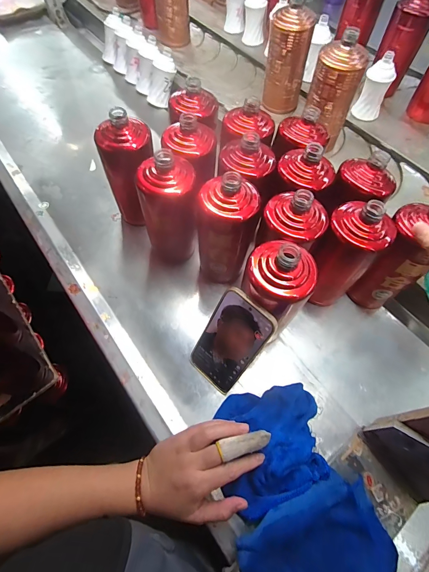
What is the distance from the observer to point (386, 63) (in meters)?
0.59

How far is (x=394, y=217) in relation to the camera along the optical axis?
404mm

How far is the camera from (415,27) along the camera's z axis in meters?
0.61

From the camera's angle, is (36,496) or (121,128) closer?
(36,496)

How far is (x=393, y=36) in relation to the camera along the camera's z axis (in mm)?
636

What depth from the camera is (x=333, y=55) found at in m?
0.52

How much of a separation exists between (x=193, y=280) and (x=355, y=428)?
0.33 m

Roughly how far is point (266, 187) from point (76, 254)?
36.0 cm

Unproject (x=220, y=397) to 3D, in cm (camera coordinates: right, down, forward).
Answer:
(0.9, 16.1, 43.8)

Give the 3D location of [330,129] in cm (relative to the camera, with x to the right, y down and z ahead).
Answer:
(23.1, -31.1, 59.9)

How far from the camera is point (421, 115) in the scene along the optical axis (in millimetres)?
683

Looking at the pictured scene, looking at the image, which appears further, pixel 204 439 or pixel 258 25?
pixel 258 25

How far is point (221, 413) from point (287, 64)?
67.6 centimetres

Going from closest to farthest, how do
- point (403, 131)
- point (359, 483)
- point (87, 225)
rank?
point (359, 483), point (87, 225), point (403, 131)

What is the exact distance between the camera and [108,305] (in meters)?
0.50

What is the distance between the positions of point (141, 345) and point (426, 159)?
26.69 inches

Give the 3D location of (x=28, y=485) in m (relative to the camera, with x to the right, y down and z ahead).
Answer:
(-0.213, 0.228, 0.345)

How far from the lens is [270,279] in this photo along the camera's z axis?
1.133 feet

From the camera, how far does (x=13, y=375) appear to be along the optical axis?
0.60 m

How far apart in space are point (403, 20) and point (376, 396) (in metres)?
0.73

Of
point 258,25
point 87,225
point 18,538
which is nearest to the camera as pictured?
point 18,538

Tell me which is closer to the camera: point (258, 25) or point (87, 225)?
point (87, 225)

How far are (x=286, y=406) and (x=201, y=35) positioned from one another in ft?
3.33
